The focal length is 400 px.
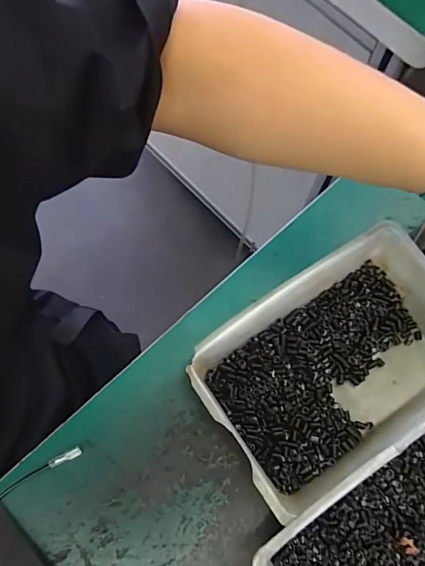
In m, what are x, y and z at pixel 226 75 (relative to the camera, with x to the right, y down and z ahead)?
(0.008, -0.120, 0.278)

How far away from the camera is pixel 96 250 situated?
1218 mm

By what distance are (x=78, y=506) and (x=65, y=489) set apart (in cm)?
1.7

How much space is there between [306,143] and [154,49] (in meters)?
0.110

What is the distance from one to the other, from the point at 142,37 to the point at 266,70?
0.246 ft

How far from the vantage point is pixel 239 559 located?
0.263 metres

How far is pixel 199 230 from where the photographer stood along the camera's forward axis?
117.5cm

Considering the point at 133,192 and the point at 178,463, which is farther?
the point at 133,192

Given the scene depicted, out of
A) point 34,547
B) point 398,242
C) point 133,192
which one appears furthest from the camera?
point 133,192

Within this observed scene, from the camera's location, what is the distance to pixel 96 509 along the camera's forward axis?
10.82 inches

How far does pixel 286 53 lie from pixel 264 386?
21.8 centimetres

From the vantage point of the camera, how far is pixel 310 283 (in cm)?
31.9

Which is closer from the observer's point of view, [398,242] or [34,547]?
[34,547]

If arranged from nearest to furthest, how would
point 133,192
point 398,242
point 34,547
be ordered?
point 34,547 → point 398,242 → point 133,192

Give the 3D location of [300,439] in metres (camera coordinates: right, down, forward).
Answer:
(0.067, 0.124, 0.288)

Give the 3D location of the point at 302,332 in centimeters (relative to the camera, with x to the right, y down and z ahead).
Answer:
(7.2, 4.6, 32.3)

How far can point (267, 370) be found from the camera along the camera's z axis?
0.306 metres

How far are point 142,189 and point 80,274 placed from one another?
30.4 centimetres

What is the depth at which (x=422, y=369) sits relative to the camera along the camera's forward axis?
0.326m

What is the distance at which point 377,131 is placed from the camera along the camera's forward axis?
274mm

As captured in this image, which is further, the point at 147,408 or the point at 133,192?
the point at 133,192

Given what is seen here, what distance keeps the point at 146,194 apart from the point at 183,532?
1025 millimetres

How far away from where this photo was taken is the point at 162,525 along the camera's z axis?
0.271m
